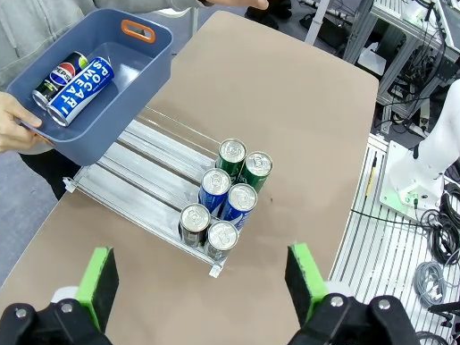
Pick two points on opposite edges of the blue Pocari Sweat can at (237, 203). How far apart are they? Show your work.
True size ~ 4.8 cm
Opposite edges: (227, 197), (251, 211)
Size in the image = sqrt((251 - 227)**2 + (211 - 197)**2) = 28 px
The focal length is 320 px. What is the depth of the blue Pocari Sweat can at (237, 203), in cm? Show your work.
Depth = focal length * true size / size in the image = 320 * 4.8 / 28 = 54.9 cm
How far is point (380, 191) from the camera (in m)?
0.873
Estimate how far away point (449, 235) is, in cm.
79.8
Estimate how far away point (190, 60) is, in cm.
90.2
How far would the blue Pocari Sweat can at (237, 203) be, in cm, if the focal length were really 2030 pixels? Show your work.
Depth = focal length * true size / size in the image = 2030 * 4.8 / 28 = 348.0 cm
